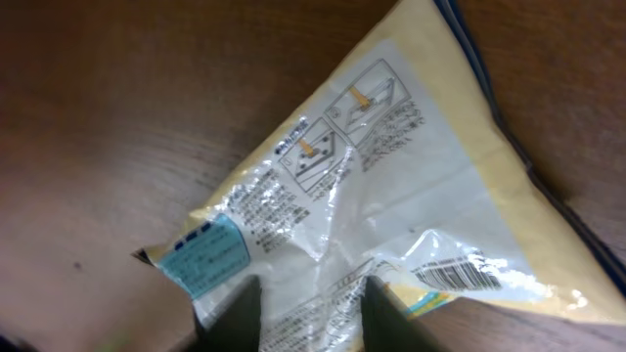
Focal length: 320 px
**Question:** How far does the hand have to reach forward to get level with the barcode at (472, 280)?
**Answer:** 2.4 centimeters.

